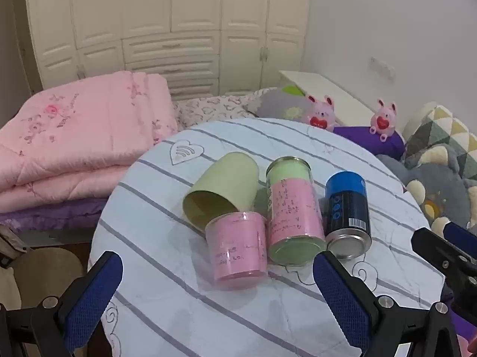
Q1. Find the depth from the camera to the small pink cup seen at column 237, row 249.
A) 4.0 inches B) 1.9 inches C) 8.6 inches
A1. C)

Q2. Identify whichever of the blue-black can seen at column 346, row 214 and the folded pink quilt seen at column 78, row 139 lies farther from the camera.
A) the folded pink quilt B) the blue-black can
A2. A)

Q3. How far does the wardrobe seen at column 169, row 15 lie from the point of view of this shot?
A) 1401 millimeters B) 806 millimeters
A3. A)

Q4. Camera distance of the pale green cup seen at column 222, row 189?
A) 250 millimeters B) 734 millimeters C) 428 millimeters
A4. A)

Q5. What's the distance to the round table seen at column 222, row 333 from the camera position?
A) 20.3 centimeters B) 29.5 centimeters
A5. A)

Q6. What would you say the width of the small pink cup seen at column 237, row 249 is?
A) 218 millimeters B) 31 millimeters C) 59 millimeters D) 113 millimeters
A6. C)

